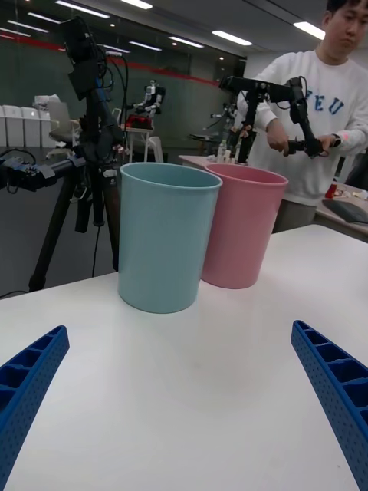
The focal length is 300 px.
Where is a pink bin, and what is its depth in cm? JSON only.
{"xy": [245, 212], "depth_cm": 51.4}
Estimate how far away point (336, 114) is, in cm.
110.5
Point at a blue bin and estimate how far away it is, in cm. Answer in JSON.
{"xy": [165, 224], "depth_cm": 41.0}
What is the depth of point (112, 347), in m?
0.405
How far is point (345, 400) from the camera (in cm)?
10.3
